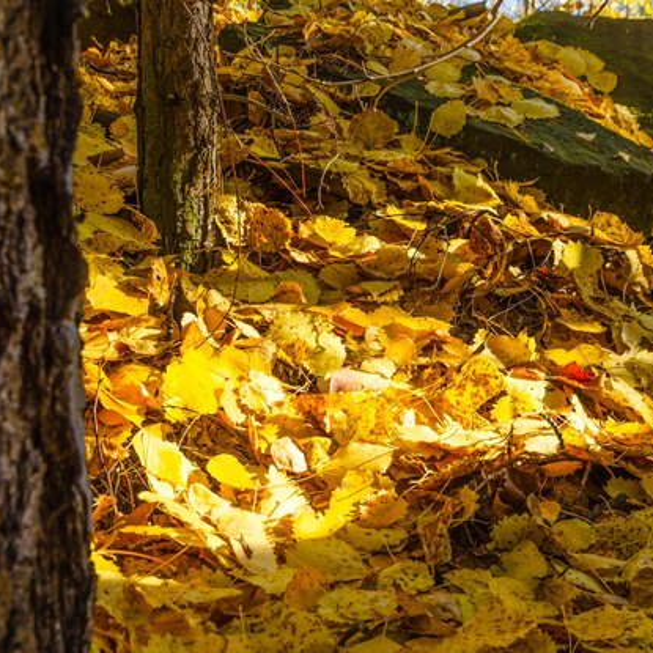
From the yellow leaf near (335, 509) to the mossy rock near (631, 62) it is 1.82 m.
Of the large boulder near (564, 159) and the mossy rock near (631, 62), the shallower in depth is the large boulder.
In camera coordinates, the yellow leaf near (335, 509) has a depth of 1.34 m.
The distance from the point at (447, 121) to the large boulder near (564, 159) is 0.19 m.
